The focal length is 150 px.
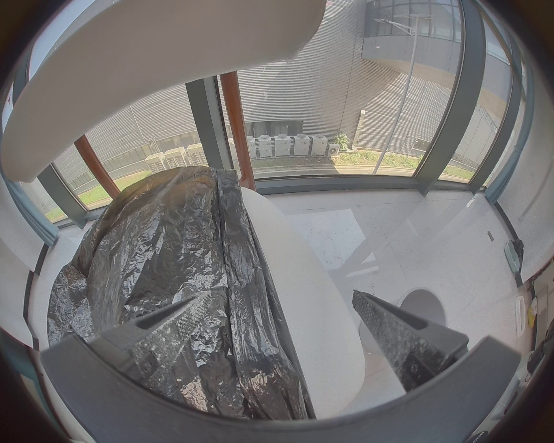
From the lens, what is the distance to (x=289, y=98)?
21.53 inches

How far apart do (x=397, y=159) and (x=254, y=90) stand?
100.8cm

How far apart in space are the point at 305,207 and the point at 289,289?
69.6 centimetres

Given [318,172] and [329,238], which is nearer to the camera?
[329,238]

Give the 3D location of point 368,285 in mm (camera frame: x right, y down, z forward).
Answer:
(387, 270, 554)

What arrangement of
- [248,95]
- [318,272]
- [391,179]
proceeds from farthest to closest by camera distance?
[391,179], [248,95], [318,272]

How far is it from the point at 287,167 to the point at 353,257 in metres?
0.590

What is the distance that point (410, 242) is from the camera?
2.207 ft

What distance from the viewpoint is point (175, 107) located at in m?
0.452

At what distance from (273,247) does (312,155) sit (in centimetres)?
75.3

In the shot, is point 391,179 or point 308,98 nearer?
point 308,98

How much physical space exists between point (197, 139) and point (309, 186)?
2.062 feet

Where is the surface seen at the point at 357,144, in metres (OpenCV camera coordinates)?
(0.461, -0.449, 0.745)

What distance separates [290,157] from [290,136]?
120 millimetres

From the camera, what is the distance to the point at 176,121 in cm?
50.2

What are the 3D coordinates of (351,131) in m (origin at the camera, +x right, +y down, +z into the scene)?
(0.400, -0.488, 0.685)

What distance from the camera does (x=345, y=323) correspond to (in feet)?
0.439

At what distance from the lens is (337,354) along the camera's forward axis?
0.111m

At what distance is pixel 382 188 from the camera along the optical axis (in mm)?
917

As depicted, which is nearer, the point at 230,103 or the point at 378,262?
the point at 230,103

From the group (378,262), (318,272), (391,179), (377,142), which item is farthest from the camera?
(391,179)

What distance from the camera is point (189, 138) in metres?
0.580

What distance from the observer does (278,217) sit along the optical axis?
8.38 inches
